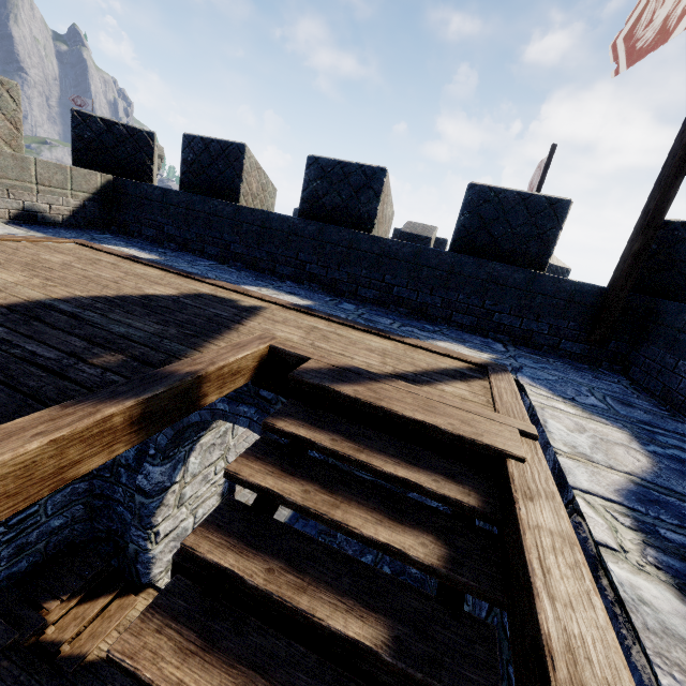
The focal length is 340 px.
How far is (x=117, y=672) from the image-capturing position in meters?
5.22

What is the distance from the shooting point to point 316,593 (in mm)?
1431

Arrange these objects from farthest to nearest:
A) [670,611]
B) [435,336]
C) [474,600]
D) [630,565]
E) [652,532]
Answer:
1. [435,336]
2. [474,600]
3. [652,532]
4. [630,565]
5. [670,611]

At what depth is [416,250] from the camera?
16.5ft

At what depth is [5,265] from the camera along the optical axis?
3244 mm

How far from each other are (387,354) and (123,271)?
3.21 metres

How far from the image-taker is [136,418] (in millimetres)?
1552

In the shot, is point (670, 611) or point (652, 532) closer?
point (670, 611)

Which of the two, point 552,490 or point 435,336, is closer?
point 552,490

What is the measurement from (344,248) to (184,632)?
483 cm

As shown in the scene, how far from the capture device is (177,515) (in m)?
6.42

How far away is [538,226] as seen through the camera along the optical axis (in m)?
4.69

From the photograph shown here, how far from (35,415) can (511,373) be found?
3.59 meters

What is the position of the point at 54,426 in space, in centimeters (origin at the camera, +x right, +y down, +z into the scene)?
(-106, 30, 126)

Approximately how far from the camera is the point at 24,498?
3.88ft

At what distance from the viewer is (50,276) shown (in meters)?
3.23

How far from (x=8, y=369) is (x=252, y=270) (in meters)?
4.52

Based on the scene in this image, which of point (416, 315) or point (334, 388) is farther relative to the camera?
point (416, 315)

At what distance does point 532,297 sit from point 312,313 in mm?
3028

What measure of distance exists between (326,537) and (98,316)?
3.98 meters

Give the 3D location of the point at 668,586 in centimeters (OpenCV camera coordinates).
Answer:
(121, 91, 128)

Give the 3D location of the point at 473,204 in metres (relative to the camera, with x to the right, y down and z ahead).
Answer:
(1.86, -1.98, 4.89)

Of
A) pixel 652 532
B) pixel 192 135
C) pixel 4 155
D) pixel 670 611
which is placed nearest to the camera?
pixel 670 611
